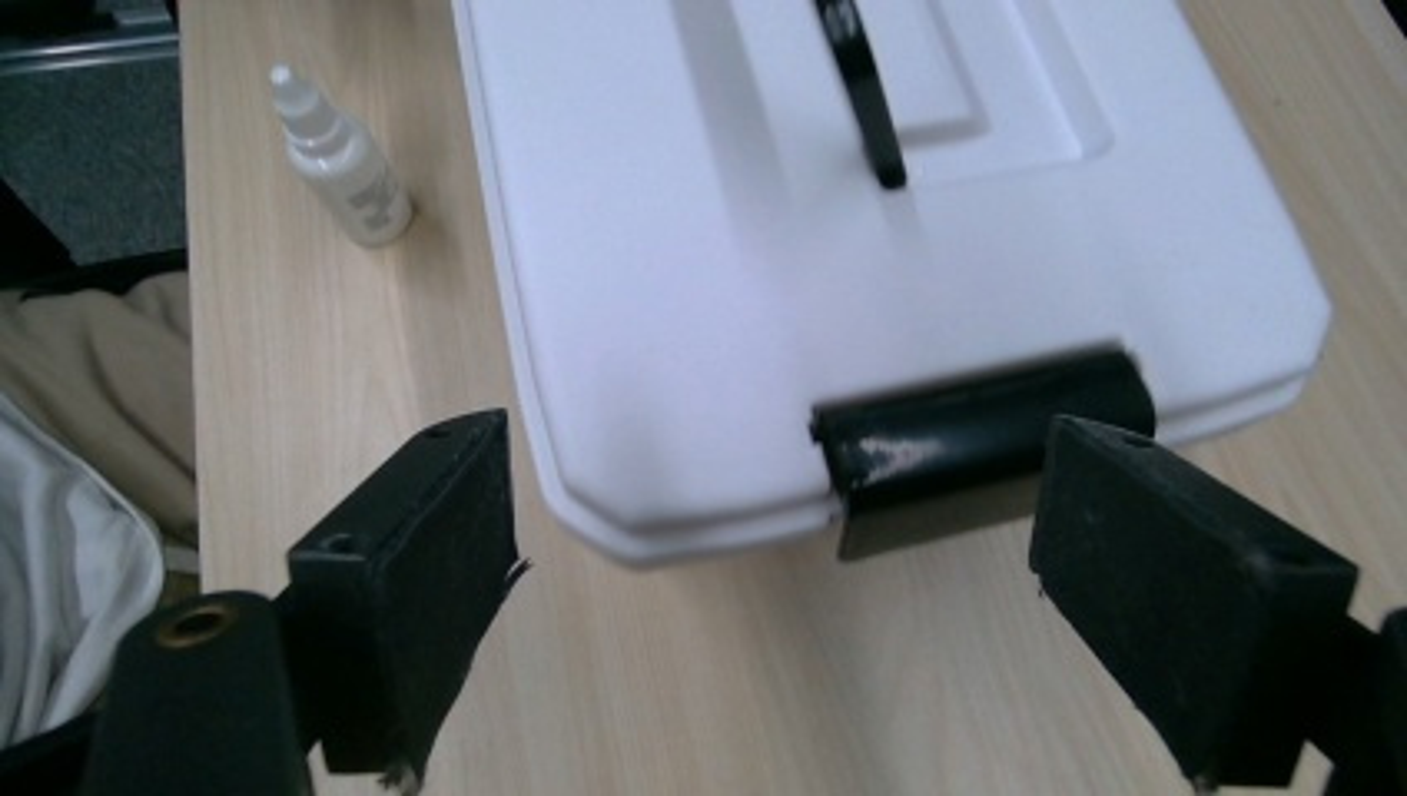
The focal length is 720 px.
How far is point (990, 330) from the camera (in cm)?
15.1
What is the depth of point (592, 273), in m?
0.150
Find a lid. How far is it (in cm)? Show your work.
Pixel: (748, 250)
Opposite edges: (503, 291), (1261, 160)
Size in the image = √((1261 − 503)² + (291 − 160)²) = 769 px
Actual size ≈ 17.7 cm
Distance = focal length × actual size / size in the image = 720 × 17.7 / 769 = 16.6 cm
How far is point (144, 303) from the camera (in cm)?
38.3
